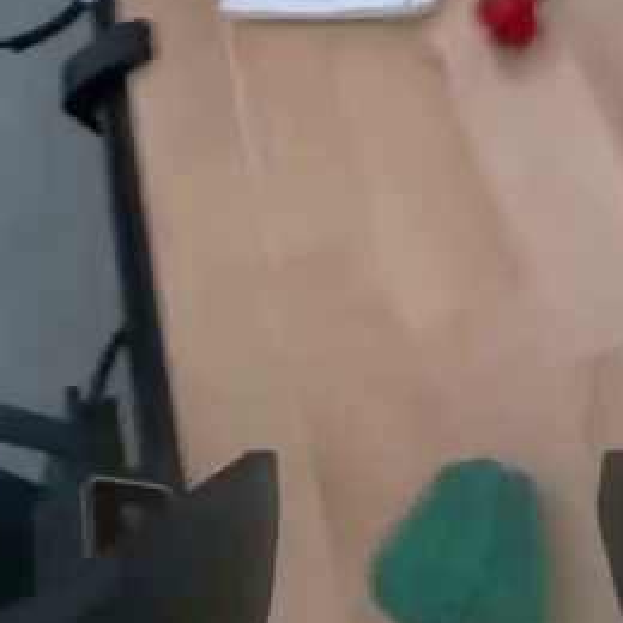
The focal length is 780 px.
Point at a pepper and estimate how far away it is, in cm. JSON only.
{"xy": [461, 559], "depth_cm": 20.7}
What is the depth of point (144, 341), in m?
0.341
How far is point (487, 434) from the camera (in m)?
0.257
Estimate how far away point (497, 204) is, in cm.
28.1
